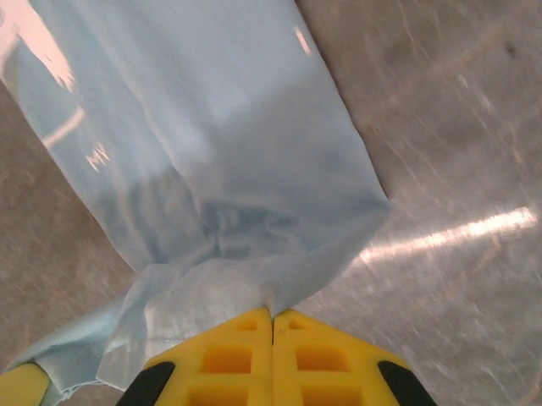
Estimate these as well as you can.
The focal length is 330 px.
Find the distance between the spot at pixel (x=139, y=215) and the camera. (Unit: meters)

0.253

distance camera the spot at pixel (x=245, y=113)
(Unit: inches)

7.6

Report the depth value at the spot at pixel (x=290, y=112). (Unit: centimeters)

18.4

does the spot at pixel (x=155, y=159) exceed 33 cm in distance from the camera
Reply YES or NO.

NO

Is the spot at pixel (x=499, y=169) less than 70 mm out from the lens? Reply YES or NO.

NO

